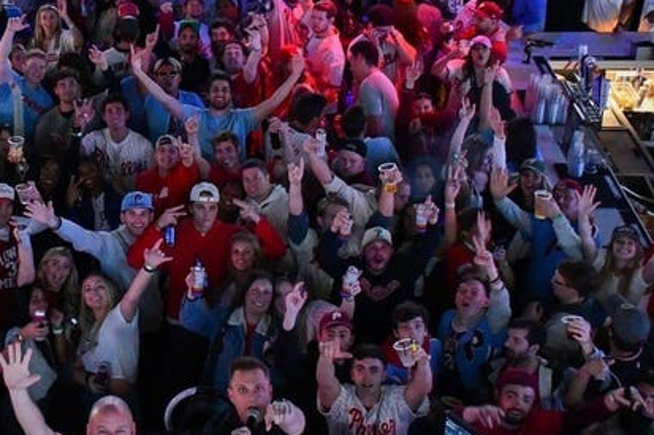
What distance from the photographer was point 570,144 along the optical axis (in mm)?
6362

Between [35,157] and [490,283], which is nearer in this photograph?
[490,283]

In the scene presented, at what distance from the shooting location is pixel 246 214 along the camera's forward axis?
4.89 metres

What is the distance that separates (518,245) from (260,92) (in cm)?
177

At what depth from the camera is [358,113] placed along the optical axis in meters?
5.74

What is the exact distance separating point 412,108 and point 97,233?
1.94m

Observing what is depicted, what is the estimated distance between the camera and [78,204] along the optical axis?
5.25m

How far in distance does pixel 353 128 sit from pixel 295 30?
1251 millimetres

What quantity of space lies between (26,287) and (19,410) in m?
1.40

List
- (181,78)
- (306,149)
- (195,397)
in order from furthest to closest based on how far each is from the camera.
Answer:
(181,78) → (306,149) → (195,397)

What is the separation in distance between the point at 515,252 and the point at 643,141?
213cm

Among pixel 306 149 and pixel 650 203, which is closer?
pixel 306 149

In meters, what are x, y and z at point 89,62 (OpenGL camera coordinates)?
(-1.34, 0.88, -6.26)

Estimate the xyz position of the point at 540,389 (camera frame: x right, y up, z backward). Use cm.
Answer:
(74, -61, -423)

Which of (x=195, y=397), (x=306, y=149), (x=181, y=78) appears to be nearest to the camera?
(x=195, y=397)

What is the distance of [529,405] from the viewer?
4089 millimetres

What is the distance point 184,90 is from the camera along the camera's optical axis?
20.1 feet

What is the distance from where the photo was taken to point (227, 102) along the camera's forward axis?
571cm

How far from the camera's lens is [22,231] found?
4.57 m

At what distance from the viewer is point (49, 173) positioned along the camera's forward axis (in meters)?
5.18

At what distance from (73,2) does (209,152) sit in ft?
6.15

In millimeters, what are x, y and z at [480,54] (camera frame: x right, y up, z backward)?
(777, 841, -5932)
